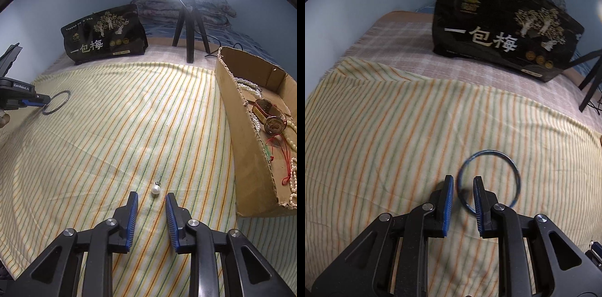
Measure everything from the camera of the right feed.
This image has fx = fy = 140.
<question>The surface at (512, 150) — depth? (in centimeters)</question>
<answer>15.0 centimeters</answer>
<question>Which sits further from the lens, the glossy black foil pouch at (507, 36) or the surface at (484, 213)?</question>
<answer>the glossy black foil pouch at (507, 36)</answer>
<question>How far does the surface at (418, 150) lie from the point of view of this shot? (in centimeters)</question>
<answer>13.4 centimeters</answer>
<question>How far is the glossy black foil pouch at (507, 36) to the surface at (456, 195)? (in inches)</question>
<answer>8.7 inches</answer>
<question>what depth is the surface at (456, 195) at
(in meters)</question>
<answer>0.127 meters</answer>
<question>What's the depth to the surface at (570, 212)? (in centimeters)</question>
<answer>13.3 centimeters</answer>
